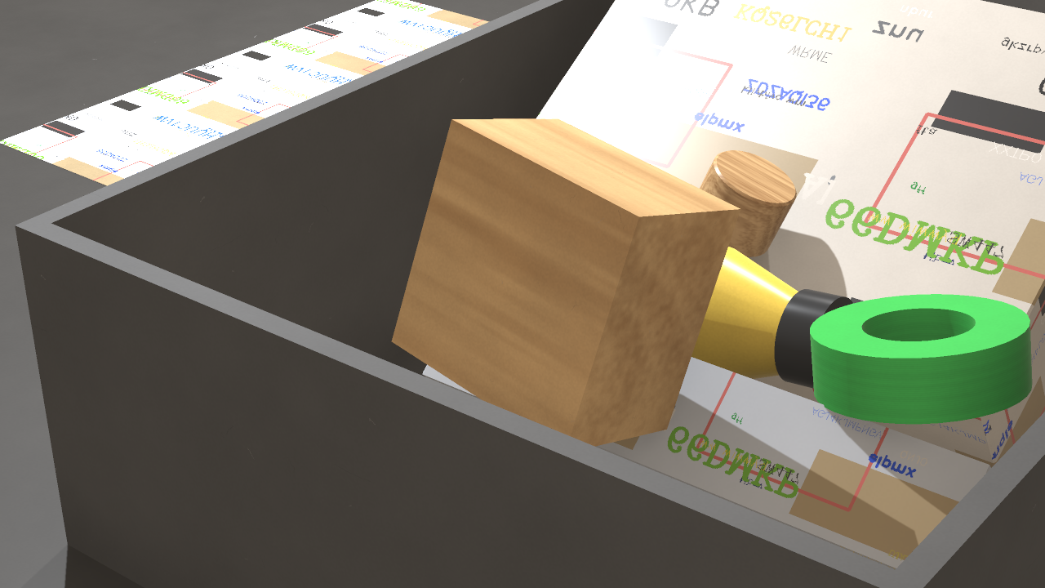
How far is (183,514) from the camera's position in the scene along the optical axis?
0.53 m

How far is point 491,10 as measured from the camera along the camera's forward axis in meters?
1.06

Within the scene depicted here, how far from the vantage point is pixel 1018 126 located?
1.962 feet

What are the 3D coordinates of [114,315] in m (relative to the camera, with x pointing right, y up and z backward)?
(-0.121, -0.006, -0.509)

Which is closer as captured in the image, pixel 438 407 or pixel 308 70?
pixel 438 407

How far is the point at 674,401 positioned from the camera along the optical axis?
505 millimetres

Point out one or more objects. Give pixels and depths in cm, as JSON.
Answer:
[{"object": "cylinder", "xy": [753, 195], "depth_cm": 57.9}]

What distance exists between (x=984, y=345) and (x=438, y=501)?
15.5 cm

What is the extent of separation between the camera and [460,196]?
19.32 inches

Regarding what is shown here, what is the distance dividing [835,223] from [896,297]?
8.5cm

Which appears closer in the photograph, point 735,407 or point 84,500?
point 735,407

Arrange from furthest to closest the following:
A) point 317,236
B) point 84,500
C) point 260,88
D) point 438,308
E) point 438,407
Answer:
point 260,88
point 317,236
point 84,500
point 438,308
point 438,407

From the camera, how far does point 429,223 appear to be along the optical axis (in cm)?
50.0

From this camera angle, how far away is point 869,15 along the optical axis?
2.129 feet

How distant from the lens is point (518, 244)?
478 millimetres

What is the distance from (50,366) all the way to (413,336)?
123mm

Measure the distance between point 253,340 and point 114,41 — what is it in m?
0.60

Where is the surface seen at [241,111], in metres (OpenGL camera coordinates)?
(-0.151, 0.098, -0.920)
